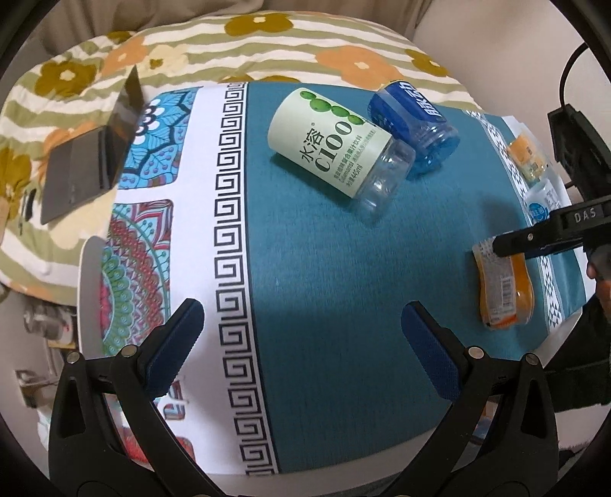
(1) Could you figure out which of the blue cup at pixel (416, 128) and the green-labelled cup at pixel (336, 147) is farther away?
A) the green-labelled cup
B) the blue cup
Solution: B
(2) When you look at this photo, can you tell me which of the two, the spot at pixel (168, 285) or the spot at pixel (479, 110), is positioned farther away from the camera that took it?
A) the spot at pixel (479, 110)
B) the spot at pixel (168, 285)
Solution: A
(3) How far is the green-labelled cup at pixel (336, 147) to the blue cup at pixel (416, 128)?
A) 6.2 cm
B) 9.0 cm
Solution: B
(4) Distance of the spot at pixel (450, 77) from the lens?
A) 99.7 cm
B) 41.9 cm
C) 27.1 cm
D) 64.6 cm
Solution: D
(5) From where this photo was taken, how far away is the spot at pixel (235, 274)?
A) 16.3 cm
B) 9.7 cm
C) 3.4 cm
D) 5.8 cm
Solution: A
